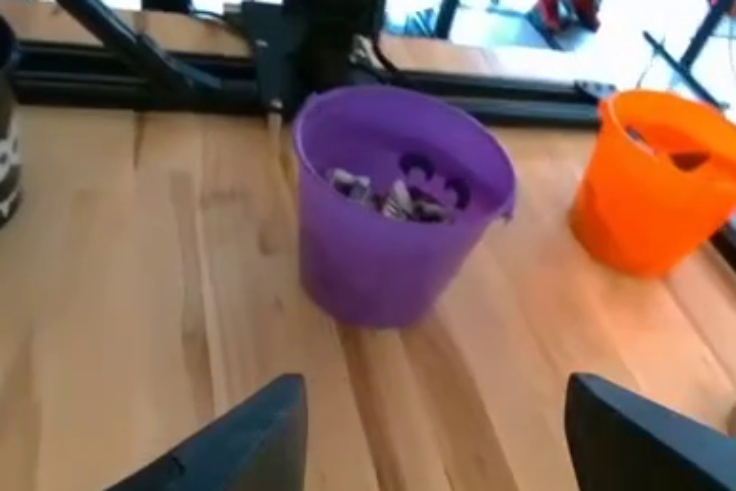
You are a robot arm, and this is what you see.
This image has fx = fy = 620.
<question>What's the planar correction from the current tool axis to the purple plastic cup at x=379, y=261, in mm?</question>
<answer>You'd move 18 millimeters to the left and 59 millimeters down.</answer>
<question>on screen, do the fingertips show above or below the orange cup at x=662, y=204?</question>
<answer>The fingertips appear below the orange cup at x=662, y=204 in the frame.</answer>
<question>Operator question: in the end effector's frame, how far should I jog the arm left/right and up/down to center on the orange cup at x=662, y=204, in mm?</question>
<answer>Aligning the claw with the orange cup at x=662, y=204 in gripper coordinates takes 207 millimeters to the right and 50 millimeters down.</answer>
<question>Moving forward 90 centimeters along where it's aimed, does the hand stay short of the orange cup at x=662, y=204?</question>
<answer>No</answer>
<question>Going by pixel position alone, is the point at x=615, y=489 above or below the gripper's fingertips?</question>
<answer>In the photo, the point at x=615, y=489 is below the gripper's fingertips.</answer>
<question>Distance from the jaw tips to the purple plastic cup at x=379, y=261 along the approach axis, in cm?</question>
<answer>The purple plastic cup at x=379, y=261 is 26.7 centimeters ahead.</answer>
